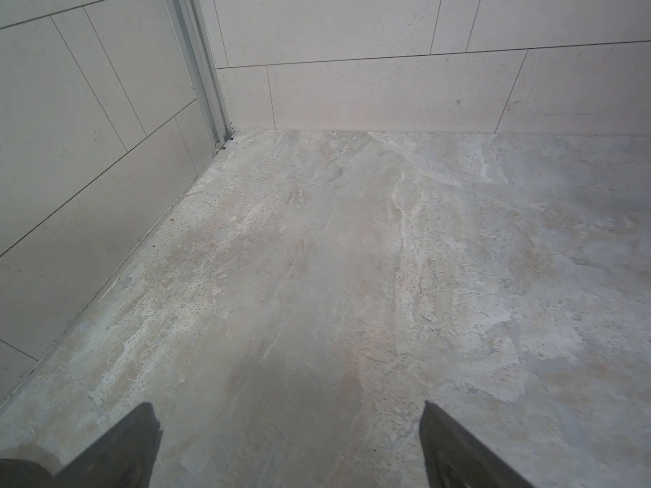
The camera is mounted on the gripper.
Prompt: In terms of distance to the camera, which is greater: the spot at pixel <14, 260> or the spot at pixel <85, 290>? Use a full sentence.
Response: Given the spot at pixel <14, 260> and the spot at pixel <85, 290>, the farther one from the lens is the spot at pixel <85, 290>.

Prompt: If you stretched a string from the spot at pixel <73, 144> straight to the spot at pixel <19, 282>, how long would it be (inches)? Use a full sentence.
Response: The distance of the spot at pixel <73, 144> from the spot at pixel <19, 282> is about 5 in.

Prompt: From this vantage point, how far off is the spot at pixel <263, 38> (inches)? Use a full sentence.
Response: The spot at pixel <263, 38> appears at a camera distance of 15 in.

